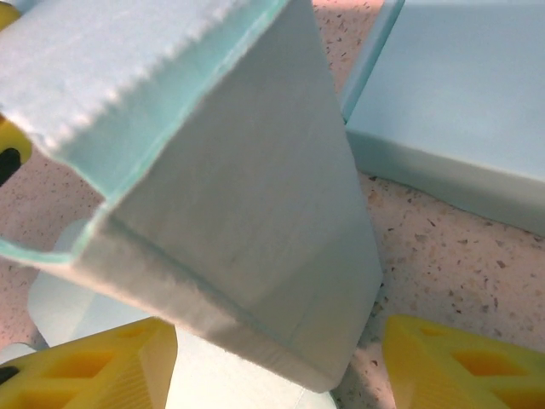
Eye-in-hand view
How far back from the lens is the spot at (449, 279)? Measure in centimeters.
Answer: ~12.2cm
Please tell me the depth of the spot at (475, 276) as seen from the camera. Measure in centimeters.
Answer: ~11.9cm
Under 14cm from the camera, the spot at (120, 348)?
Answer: Yes
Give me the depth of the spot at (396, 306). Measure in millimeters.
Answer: ~128mm
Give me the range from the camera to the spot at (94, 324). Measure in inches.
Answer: ~7.8in
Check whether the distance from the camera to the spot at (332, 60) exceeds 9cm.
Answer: Yes
